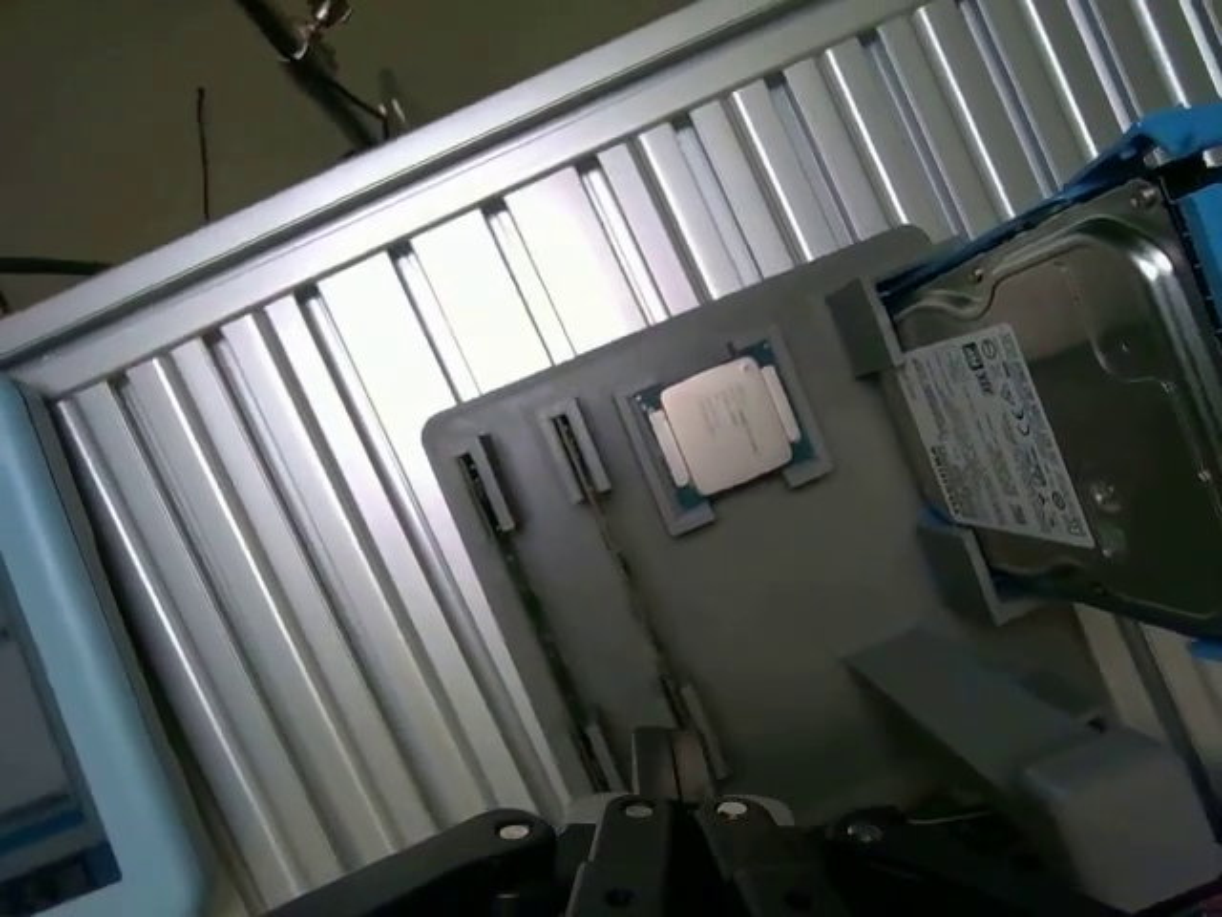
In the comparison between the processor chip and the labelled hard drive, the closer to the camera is the labelled hard drive.
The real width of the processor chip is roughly 37 mm.
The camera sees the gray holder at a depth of 286 mm.
